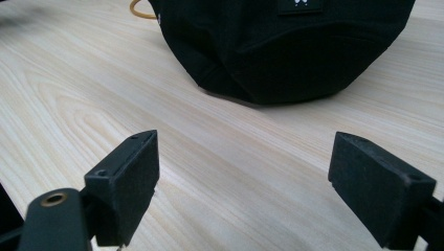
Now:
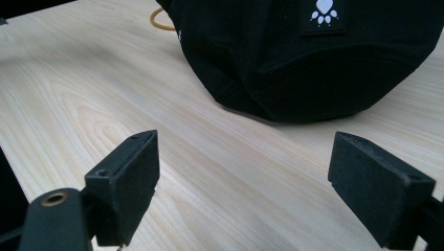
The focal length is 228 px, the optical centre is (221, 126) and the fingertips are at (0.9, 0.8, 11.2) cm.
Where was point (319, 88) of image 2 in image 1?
[299, 67]
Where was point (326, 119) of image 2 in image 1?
[306, 100]
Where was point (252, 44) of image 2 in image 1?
[231, 24]
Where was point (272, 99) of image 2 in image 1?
[254, 80]
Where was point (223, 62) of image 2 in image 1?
[203, 44]
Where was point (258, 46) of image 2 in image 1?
[237, 26]
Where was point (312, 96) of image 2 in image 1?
[292, 76]
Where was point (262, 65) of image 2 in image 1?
[241, 44]
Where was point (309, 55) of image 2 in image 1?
[287, 34]
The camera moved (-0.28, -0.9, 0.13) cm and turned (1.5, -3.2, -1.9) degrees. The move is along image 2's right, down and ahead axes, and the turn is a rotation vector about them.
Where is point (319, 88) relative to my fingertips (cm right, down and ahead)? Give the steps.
Same point in image 1: (299, 67)
Lens distortion: small
Corrected for the turn = (299, 67) rotated by (-1.5, 3.2, 1.9) degrees = (315, 75)
Shift in y = 75 - 88 = -13 px
Pixels from centre = 75 - 126 = -51 px
Depth = (focal length * move down - pixels from centre * move ahead) / shift = (228 * (-0.9) - (-51) * 0.13) / (-13) = (-205.2 - (-6.63)) / (-13) = -198.57 / (-13) = 15.3 cm
Right of the camera = (x - centre x) * depth / focal length = (319 - 221) * 15.3 / 228 = 6.6 cm
Down from the camera = (y - centre y) * depth / focal length = (88 - 126) * 15.3 / 228 = -2.5 cm
Offset = (right, down, depth) - fingertips = (6.6, -2.5, 15.3) - (0.9, 0.8, 11.2) = (5.7, -3.3, 4.1) cm
Is that point where the fingertips would close? no
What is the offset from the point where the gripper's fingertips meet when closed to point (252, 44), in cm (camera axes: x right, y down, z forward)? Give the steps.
Same point in image 1: (231, 24)
Lens distortion: small
Corrected for the turn = (231, 24) rotated by (-1.5, 3.2, 1.9) degrees = (247, 31)
Shift in y = 31 - 44 = -13 px
Pixels from centre = 31 - 126 = -95 px
Depth = (focal length * move down - pixels from centre * move ahead) / shift = (228 * (-0.9) - (-95) * 0.13) / (-13) = (-205.2 - (-12.35)) / (-13) = -192.85 / (-13) = 14.8 cm
Right of the camera = (x - centre x) * depth / focal length = (252 - 221) * 14.8 / 228 = 2.0 cm
Down from the camera = (y - centre y) * depth / focal length = (44 - 126) * 14.8 / 228 = -5.3 cm
Offset = (right, down, depth) - fingertips = (2.0, -5.3, 14.8) - (0.9, 0.8, 11.2) = (1.1, -6.1, 3.6) cm
Is that point where the fingertips would close? no
